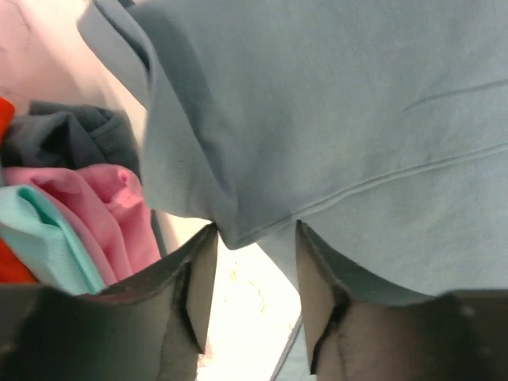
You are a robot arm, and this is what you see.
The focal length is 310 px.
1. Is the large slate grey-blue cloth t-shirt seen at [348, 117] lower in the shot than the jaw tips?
No.
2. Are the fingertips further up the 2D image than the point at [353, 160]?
No.
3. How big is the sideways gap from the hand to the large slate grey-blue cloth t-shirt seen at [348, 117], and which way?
Relative to the jaws, the side-to-side position of the large slate grey-blue cloth t-shirt seen at [348, 117] is 4.5 centimetres to the right.
